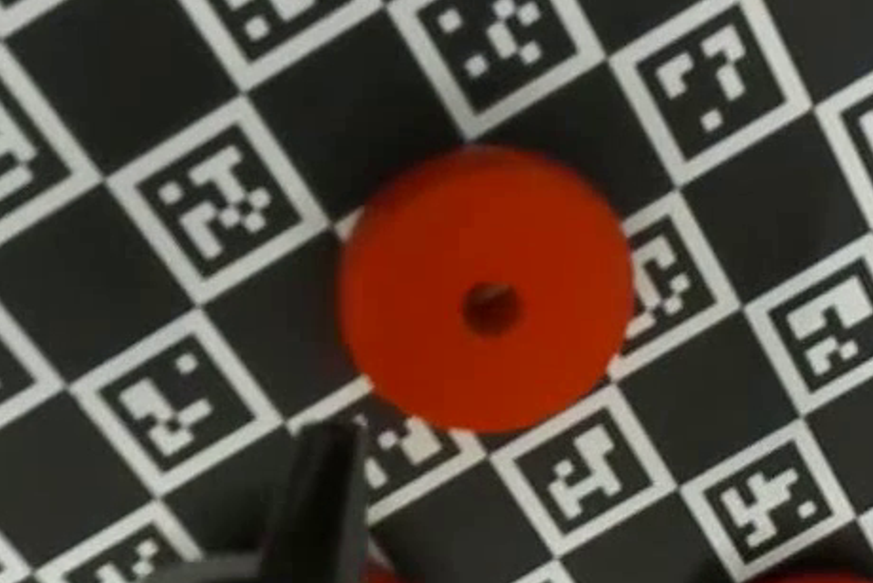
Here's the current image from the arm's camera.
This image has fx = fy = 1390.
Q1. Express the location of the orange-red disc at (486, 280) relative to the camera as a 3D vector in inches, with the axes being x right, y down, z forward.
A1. (0.0, 0.0, 6.7)

